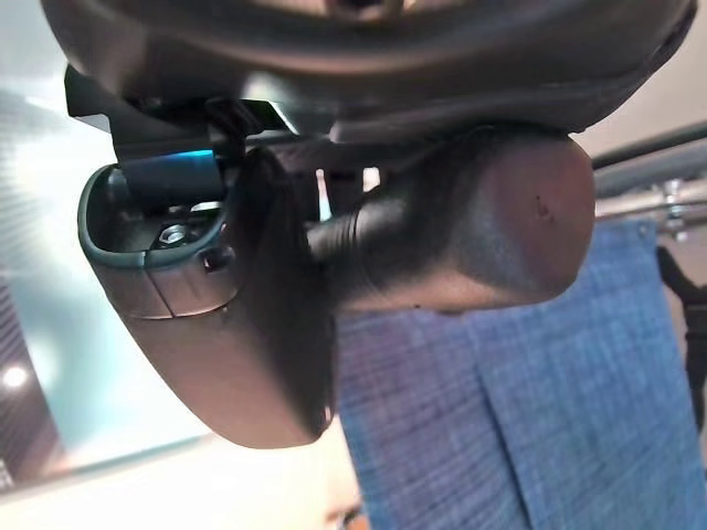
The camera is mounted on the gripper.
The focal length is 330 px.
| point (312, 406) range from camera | 8.1 centimetres |
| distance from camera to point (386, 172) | 8.1 centimetres |
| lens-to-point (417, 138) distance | 6.5 centimetres |
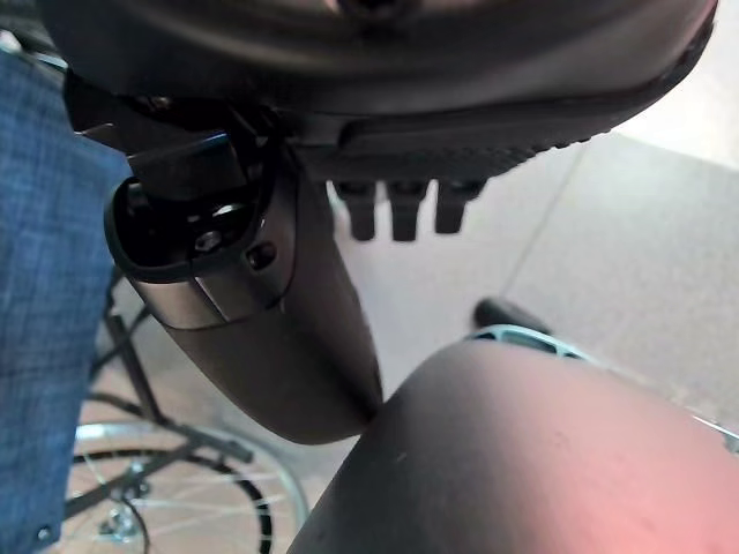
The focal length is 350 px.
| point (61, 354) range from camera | 32.3 centimetres |
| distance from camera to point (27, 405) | 30.2 centimetres |
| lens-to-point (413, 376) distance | 9.9 centimetres |
